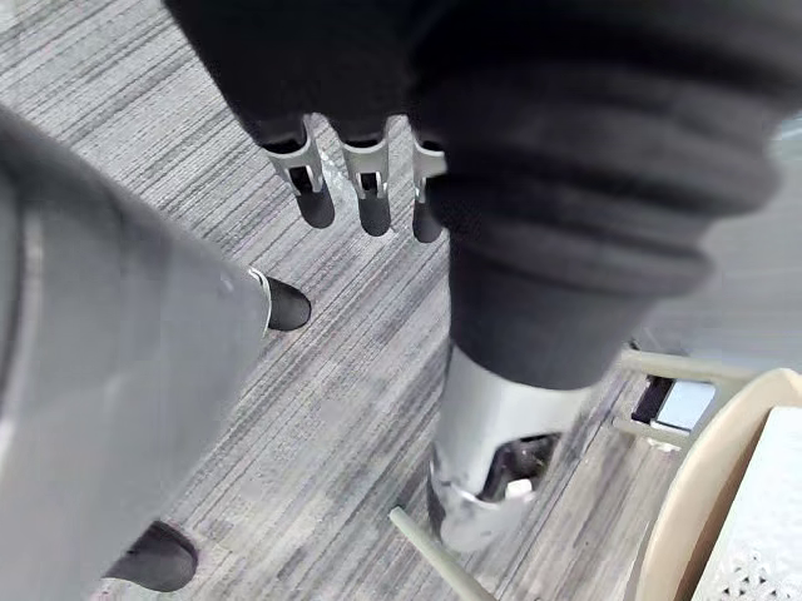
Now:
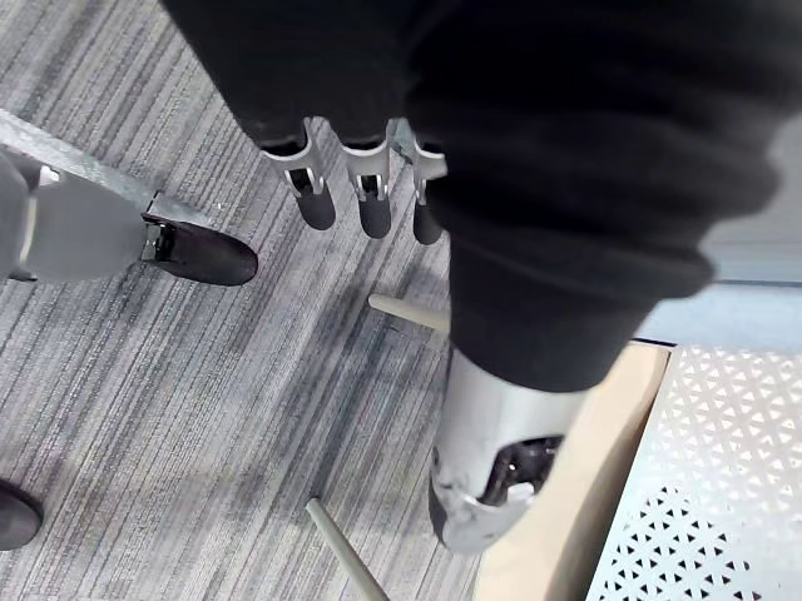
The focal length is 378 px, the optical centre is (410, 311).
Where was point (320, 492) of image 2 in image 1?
[404, 502]
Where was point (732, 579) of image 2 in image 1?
out of view
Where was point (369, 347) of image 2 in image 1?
hidden
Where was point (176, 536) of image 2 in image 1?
[281, 496]
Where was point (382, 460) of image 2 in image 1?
hidden
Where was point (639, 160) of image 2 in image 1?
on the gripper
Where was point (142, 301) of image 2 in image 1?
[335, 278]
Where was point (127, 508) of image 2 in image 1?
[257, 451]
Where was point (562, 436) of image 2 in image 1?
on the gripper
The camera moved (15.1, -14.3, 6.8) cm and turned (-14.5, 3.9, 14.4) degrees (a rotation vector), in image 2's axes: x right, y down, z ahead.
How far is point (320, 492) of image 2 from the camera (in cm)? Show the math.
In image 1: (404, 502)
Lens distortion: small
Without the rotation = (404, 502) rotated by (14.5, -3.9, -14.4) degrees = (412, 393)
Parallax in y = 393 − 492 = -99 px
Pixels from centre = 393 − 311 = 82 px
Depth = (focal length × move down − pixels from centre × move ahead) ÷ parallax = (378 × (-14.3) − 82 × 6.8) ÷ (-99) = (-5405.4 − 557.6) ÷ (-99) = -5963 ÷ (-99) = 60.2 cm
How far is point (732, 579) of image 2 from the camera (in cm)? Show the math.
In image 1: out of view, so can't triangulate
Depth by eye ≈ 23.0 cm
